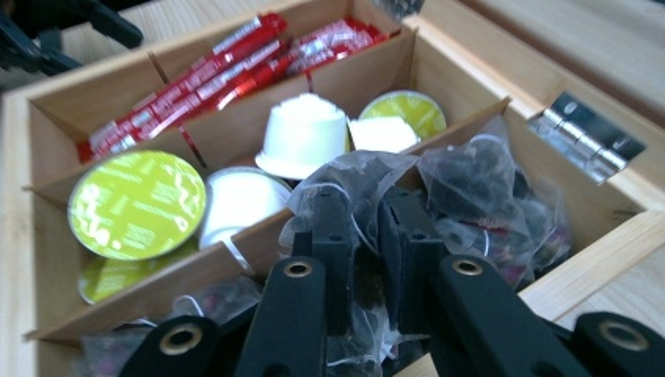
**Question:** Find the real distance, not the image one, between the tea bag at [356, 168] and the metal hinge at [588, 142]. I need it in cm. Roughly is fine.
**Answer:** 11

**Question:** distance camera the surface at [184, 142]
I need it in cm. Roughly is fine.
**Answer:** 17

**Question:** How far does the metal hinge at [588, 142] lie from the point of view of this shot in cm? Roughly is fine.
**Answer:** 14

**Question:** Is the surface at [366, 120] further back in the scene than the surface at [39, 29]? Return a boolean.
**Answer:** False

